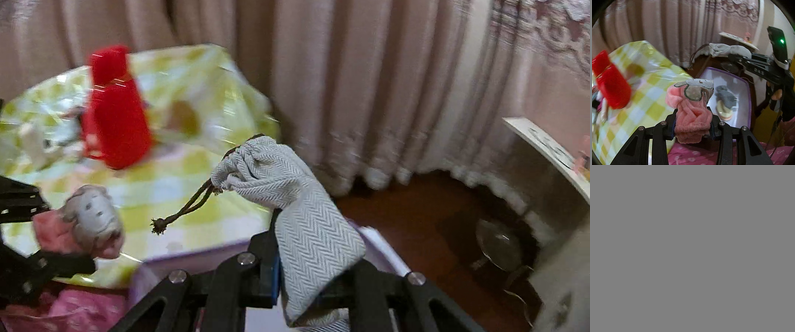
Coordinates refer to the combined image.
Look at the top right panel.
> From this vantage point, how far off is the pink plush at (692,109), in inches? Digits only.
3.4
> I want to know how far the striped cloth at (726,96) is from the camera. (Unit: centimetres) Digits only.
35.7
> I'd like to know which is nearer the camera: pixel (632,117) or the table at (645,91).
pixel (632,117)
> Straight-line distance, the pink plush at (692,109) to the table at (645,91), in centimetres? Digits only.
27.1
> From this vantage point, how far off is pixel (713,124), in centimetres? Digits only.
7.7
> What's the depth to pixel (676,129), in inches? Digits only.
2.9
